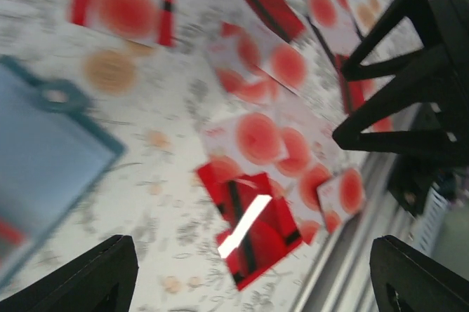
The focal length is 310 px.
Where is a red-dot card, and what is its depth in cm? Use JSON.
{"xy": [122, 3], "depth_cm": 26.2}
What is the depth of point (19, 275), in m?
0.19
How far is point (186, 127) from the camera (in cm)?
27.1
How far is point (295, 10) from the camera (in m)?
0.38
